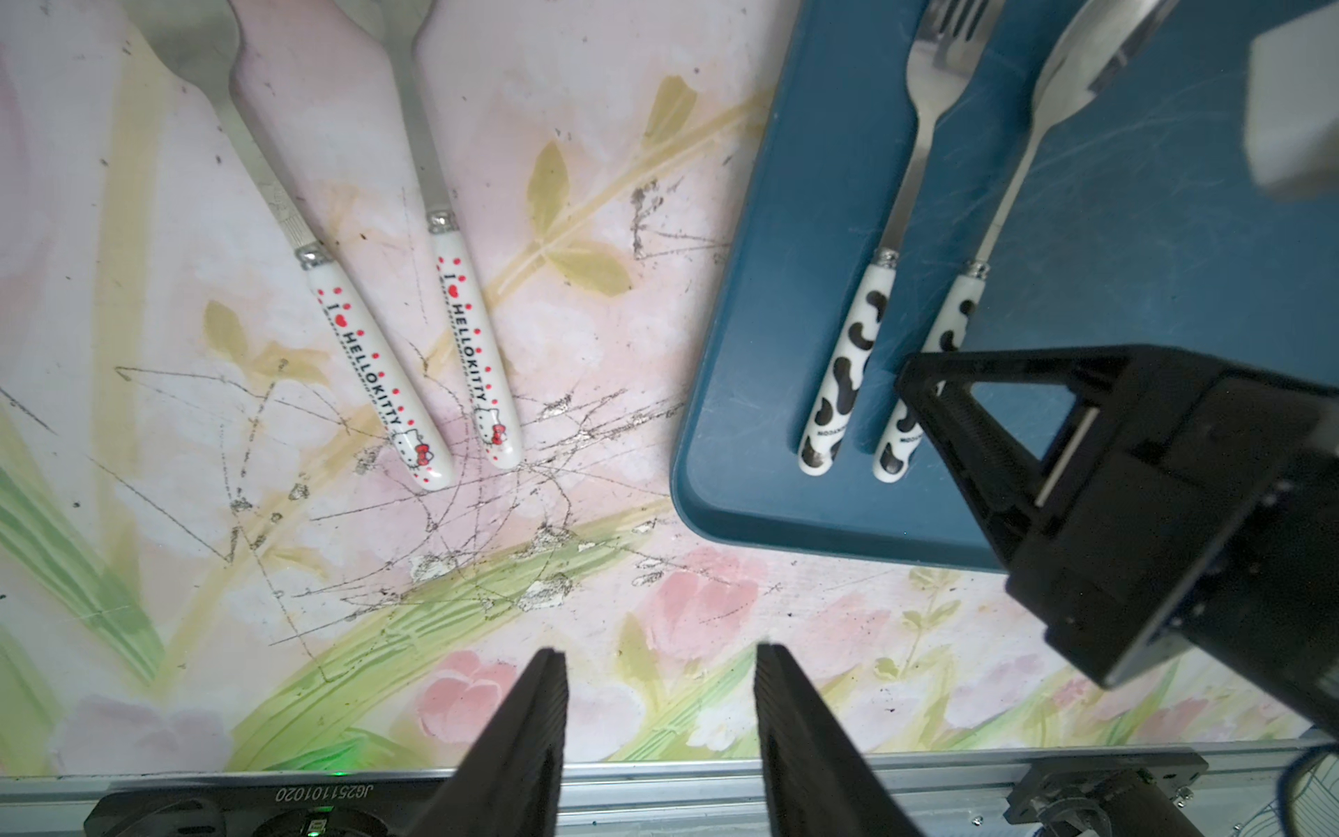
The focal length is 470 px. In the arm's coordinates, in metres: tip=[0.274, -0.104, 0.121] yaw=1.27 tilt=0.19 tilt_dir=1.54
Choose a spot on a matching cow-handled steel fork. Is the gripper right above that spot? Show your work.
Matching cow-handled steel fork: at (955, 27)
Where the gripper would land: (614, 428)
Gap right in the image ≈ 0.108 m
Gap up in the image ≈ 0.127 m
Image right, in the arm's axes = (cos(yaw), sin(yaw)) = (cos(1.27), sin(1.27)) = (0.296, 0.955)
Image up, in the arm's axes = (-sin(yaw), cos(yaw)) = (-0.955, 0.296)
Move = gap right × image right + gap up × image up = 0.108 × (0.296, 0.955) + 0.127 × (-0.955, 0.296) = (-0.089, 0.141) m
Target = tip + move = (0.274, -0.104) + (-0.089, 0.141) = (0.185, 0.037) m
Length of the move = √((-0.089)² + 0.141²) = 0.167 m
Lined up (within 0.02 m)? 0.167 ≥ 0.02, so no
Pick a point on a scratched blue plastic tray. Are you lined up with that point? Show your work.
Scratched blue plastic tray: at (1146, 248)
Where the gripper would land: (614, 428)
Gap right in the image ≈ 0.217 m
Gap up in the image ≈ 0.063 m
Image right, in the arm's axes = (cos(yaw), sin(yaw)) = (cos(1.27), sin(1.27)) = (0.296, 0.955)
Image up, in the arm's axes = (-sin(yaw), cos(yaw)) = (-0.955, 0.296)
Move = gap right × image right + gap up × image up = 0.217 × (0.296, 0.955) + 0.063 × (-0.955, 0.296) = (0.004, 0.226) m
Target = tip + move = (0.274, -0.104) + (0.004, 0.226) = (0.278, 0.122) m
Length of the move = √(0.004² + 0.226²) = 0.226 m
Lined up (within 0.02 m)? 0.226 ≥ 0.02, so no
